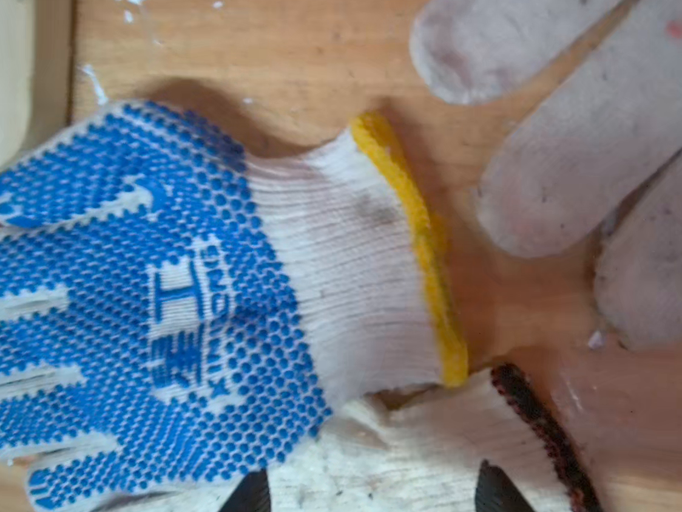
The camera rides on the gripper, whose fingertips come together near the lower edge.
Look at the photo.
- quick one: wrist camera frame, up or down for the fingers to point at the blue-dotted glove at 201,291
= up
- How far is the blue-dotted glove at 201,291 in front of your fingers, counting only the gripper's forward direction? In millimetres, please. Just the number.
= 55
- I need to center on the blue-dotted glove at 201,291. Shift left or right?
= left
